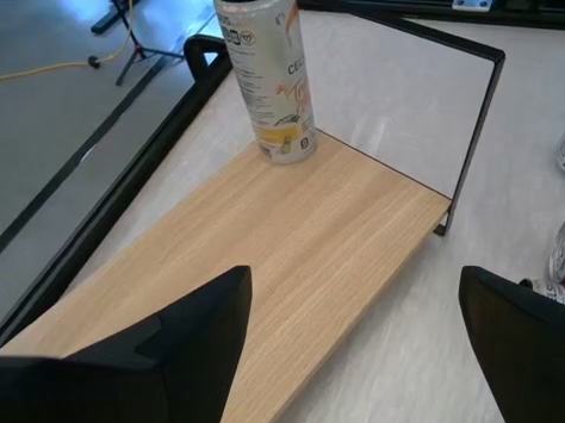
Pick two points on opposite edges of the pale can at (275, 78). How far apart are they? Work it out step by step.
True size ≈ 5.5 cm
Edge pixels: (238, 83), (307, 74)
Size in pixels = √((307 - 238)² + (83 - 74)²) = 70 px
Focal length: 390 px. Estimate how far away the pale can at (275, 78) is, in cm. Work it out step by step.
Distance = focal length · true size / size in pixels = 390 · 5.5 / 70 = 30.6 cm
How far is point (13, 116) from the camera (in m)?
2.00
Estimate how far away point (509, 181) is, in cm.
38.4
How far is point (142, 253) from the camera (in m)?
0.33
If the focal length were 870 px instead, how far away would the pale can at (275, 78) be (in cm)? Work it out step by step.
Distance = focal length · true size / size in pixels = 870 · 5.5 / 70 = 68.4 cm
